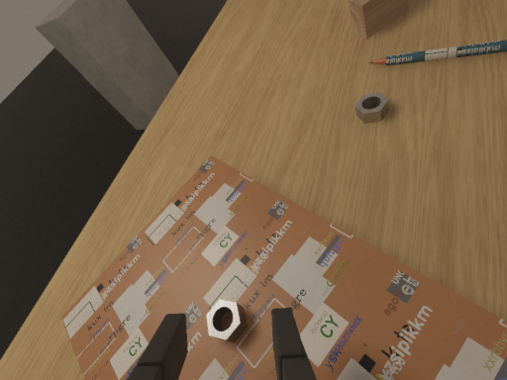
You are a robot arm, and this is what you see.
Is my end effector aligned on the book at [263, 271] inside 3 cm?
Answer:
Yes.
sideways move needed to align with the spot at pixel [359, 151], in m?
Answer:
Right 0.083 m.
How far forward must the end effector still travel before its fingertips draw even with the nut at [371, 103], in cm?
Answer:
11.6 cm.
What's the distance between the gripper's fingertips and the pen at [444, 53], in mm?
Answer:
235 mm.
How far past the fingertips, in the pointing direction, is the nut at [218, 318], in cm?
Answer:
3.4 cm.
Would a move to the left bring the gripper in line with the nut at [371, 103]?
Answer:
No.
